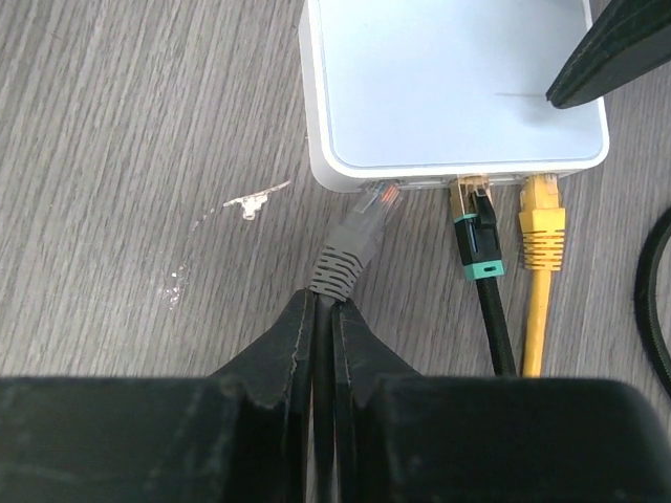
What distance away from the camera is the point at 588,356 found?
174mm

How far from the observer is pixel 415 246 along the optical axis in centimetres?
16.3

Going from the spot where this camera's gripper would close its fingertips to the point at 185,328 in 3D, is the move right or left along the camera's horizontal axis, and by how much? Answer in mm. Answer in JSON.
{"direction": "left", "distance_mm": 44}

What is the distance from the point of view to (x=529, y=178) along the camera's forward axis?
0.540 ft

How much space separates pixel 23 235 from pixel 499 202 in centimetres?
16.2

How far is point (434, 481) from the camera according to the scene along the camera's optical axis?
30 mm

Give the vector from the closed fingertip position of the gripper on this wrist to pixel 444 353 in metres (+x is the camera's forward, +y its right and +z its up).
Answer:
(0.012, 0.043, -0.019)

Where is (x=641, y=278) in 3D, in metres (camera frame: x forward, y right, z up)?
(0.180, 0.122, -0.011)

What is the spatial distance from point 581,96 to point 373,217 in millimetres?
69

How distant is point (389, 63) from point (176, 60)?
0.071 metres

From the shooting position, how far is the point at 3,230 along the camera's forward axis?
136 mm

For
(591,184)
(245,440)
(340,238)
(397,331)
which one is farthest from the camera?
(591,184)

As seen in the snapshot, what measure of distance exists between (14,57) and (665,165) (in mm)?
247

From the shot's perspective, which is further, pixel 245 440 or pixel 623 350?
pixel 623 350

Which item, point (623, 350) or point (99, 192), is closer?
point (99, 192)

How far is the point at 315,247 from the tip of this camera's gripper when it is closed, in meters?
0.020

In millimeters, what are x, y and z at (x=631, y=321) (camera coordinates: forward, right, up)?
(180, 118, -28)

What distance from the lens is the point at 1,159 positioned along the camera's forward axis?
0.137 meters

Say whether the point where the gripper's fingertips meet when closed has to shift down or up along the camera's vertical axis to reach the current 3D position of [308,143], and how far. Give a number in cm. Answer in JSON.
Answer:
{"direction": "up", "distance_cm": 5.4}

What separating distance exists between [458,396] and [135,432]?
2.4 centimetres

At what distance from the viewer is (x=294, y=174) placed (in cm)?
15.7

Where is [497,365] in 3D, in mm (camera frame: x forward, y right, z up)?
(157, 56, -40)

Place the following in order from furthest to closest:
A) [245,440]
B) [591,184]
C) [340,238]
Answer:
[591,184], [340,238], [245,440]

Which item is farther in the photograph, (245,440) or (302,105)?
(302,105)

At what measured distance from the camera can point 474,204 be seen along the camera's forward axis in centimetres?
15.3

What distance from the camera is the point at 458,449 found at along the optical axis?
31 millimetres

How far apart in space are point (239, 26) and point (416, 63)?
6.4cm
